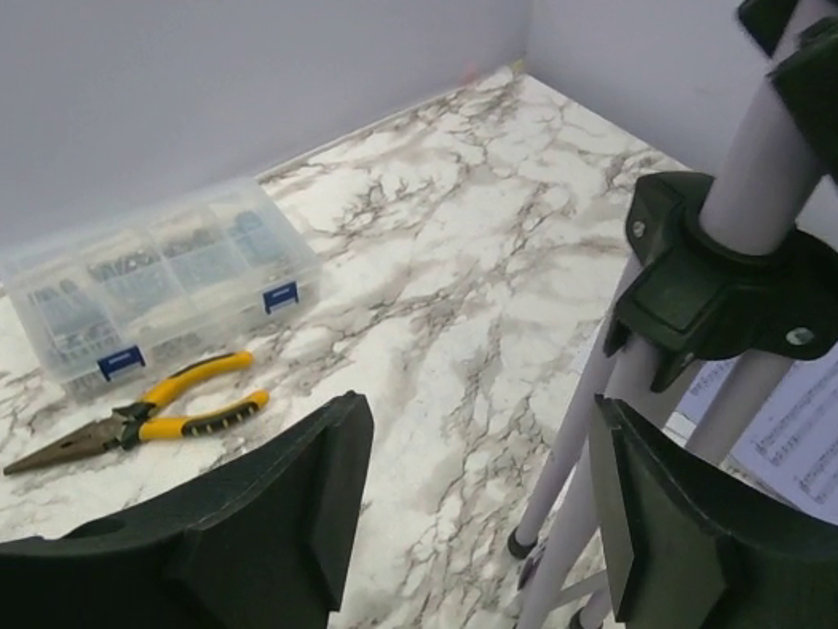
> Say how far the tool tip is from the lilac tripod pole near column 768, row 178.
I'd put it at 8.1 cm.
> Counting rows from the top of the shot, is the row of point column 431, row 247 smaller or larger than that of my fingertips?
The row number is smaller for point column 431, row 247.
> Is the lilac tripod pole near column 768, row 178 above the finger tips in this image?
Yes.
